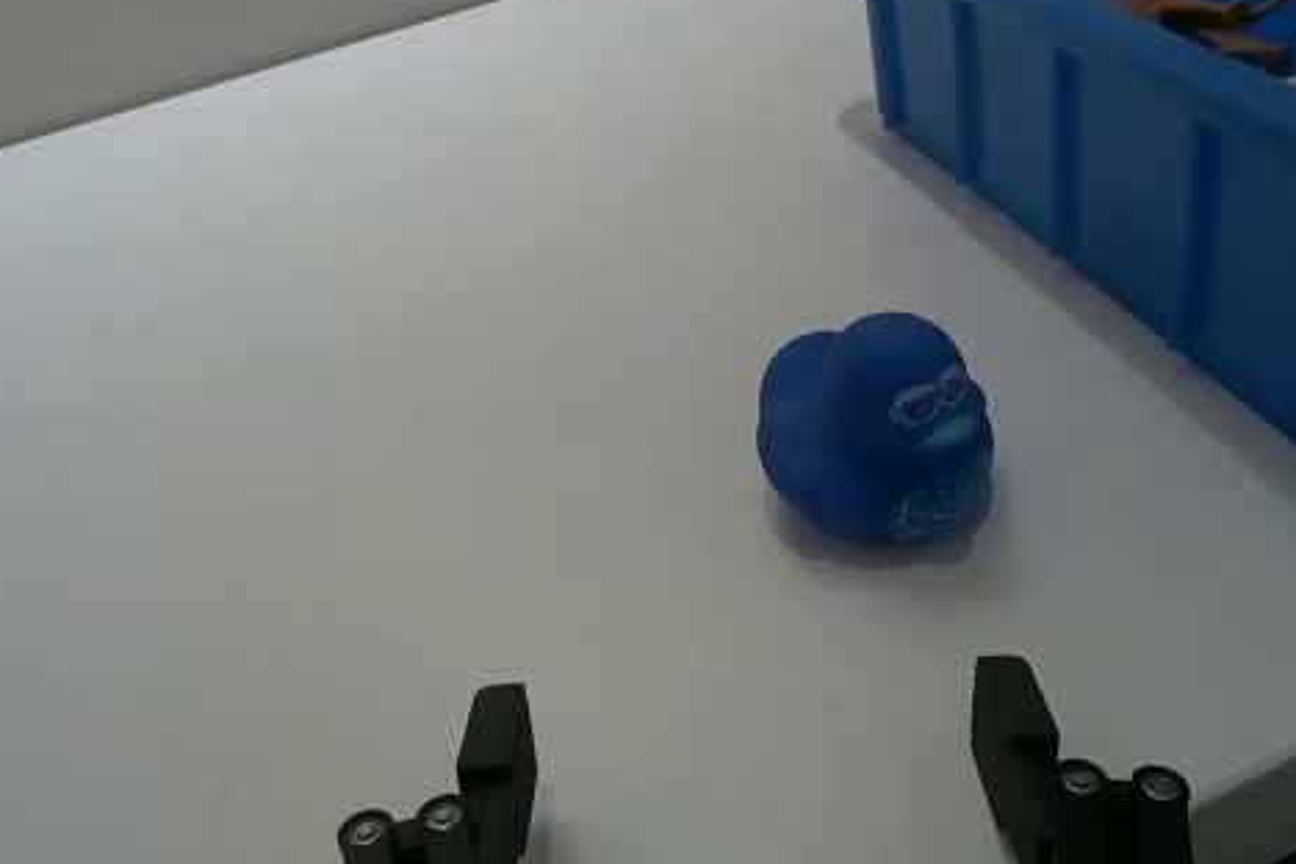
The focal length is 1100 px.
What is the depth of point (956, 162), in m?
0.315
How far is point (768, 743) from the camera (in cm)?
18.7
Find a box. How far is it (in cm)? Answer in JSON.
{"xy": [1189, 222], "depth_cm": 22.0}
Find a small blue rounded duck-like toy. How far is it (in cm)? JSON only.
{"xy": [884, 433], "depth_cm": 19.6}
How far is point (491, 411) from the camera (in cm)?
27.6
